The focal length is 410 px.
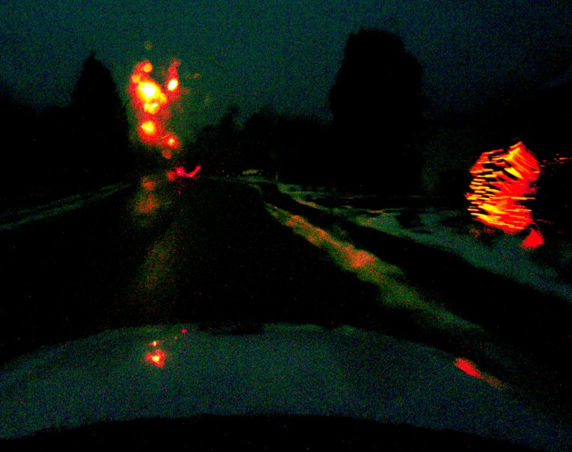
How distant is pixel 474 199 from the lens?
1153cm

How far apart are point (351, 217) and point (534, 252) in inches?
231

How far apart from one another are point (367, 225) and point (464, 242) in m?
3.10

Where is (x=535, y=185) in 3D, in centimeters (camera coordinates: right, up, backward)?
(492, 85, -904)

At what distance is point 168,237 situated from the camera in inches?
358

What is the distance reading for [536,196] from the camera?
29.7ft

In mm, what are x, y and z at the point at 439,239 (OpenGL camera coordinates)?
(2893, -215, -8560)

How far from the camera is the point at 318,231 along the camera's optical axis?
30.1 feet

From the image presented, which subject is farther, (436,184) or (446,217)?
(436,184)

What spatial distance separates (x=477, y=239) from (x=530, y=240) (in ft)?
2.99

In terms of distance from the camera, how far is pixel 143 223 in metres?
11.3

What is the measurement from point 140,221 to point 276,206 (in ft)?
16.5

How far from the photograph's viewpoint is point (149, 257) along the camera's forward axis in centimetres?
705

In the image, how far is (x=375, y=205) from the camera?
46.2 feet

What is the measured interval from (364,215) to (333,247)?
4768mm

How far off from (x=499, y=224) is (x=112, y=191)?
64.3 ft

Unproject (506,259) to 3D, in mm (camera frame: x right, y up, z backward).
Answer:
(3221, -442, -6833)

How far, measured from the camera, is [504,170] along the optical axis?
10.3 metres

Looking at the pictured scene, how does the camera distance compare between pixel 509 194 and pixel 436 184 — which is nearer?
pixel 509 194

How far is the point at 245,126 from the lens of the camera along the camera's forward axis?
58.2 metres
